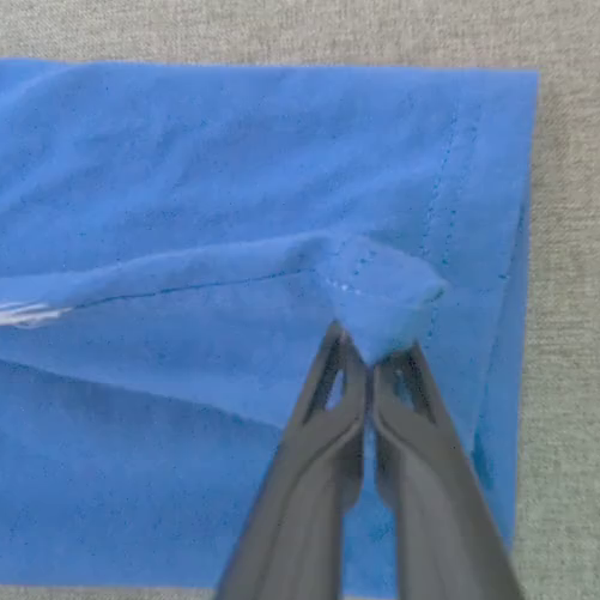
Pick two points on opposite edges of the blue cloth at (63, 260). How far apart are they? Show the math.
Real span ≈ 13.4 cm
Endpoints: (52, 583), (71, 65)
Span in the image = sqrt((71 - 52)^2 + (583 - 65)^2) = 518 px
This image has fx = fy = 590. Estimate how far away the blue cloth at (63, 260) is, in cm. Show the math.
Depth = focal length * real span / span in the image = 590 * 13.4 / 518 = 15.3 cm
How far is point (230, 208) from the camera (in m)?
0.145
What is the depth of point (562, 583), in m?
0.138
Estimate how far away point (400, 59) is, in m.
0.149
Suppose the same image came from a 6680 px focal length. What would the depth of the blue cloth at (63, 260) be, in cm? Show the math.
Depth = focal length * real span / span in the image = 6680 * 13.4 / 518 = 172.8 cm
